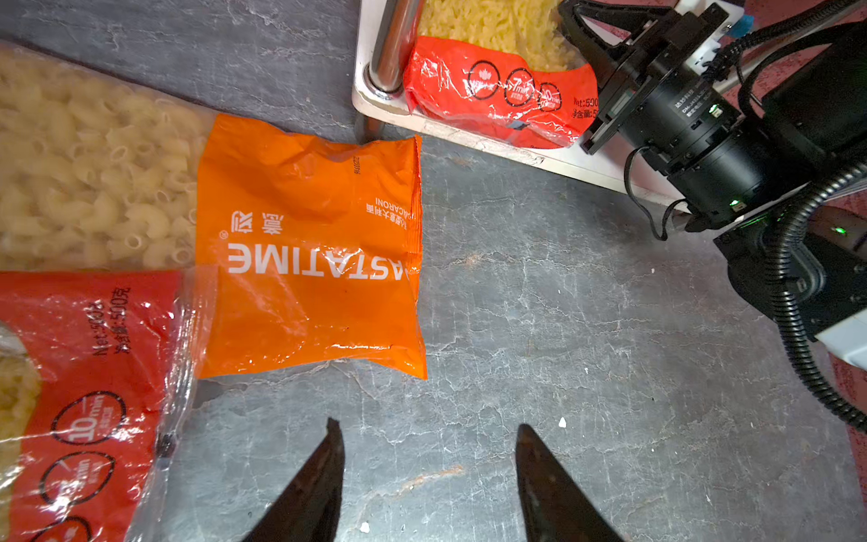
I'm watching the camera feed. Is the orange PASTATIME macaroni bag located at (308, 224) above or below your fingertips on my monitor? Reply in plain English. In the picture, the orange PASTATIME macaroni bag located at (308, 224) is above the fingertips.
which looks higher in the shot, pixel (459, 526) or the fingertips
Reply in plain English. In the shot, the fingertips appear higher than pixel (459, 526).
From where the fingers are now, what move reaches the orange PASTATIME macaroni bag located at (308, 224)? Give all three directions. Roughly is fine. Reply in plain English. The orange PASTATIME macaroni bag is 3 inches to the left, 1 inch up and 5 inches forward.
